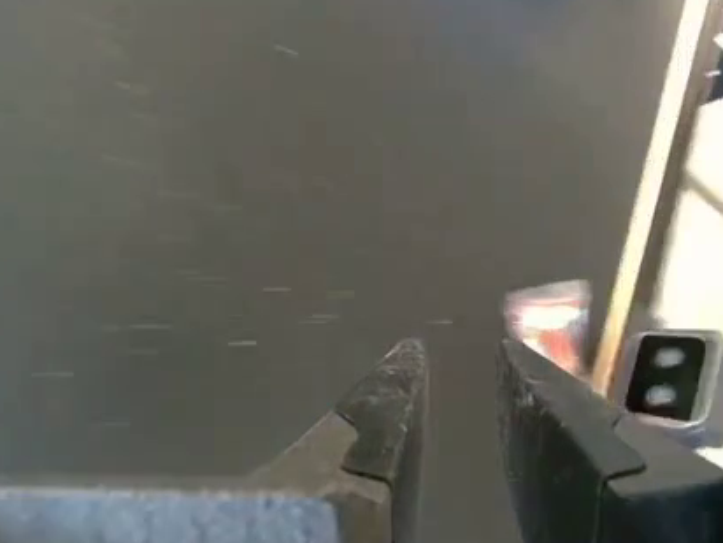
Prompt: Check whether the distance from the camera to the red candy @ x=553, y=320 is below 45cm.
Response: Yes

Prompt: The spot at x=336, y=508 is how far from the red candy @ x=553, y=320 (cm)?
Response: 24.8cm

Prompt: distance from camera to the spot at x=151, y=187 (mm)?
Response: 199mm

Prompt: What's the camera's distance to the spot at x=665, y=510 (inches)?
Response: 1.8in

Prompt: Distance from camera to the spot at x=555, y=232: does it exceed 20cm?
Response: Yes

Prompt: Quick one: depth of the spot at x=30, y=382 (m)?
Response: 0.180m

